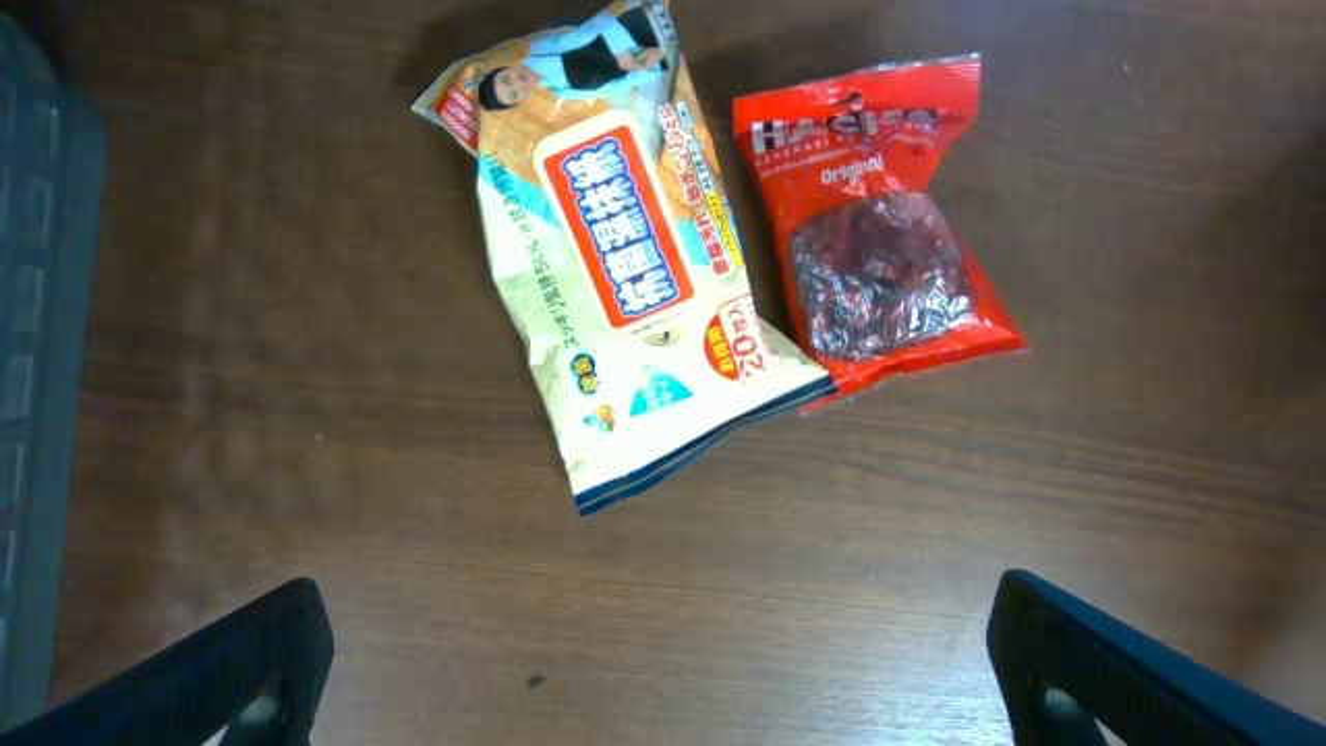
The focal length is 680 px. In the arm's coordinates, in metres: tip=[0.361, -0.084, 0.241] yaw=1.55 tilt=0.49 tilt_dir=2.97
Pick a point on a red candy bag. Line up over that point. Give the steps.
Red candy bag: pixel (844, 137)
Where the gripper would land: (623, 456)
Gap right in the image ≈ 0.103 m
Gap up in the image ≈ 0.154 m
Image right, in the arm's axes = (cos(yaw), sin(yaw)) = (cos(1.55), sin(1.55)) = (0.021, 1.000)
Image up, in the arm's axes = (-sin(yaw), cos(yaw)) = (-1.000, 0.021)
Move = gap right · image right + gap up · image up = 0.103 · (0.021, 1.000) + 0.154 · (-1.000, 0.021) = (-0.152, 0.106) m
Goal = tip + move = (0.361, -0.084) + (-0.152, 0.106) = (0.209, 0.022) m
Length of the move = √((-0.152)² + 0.106²) = 0.185 m
Lined up before moving (within 0.02 m)? 0.185 ≥ 0.02, so no
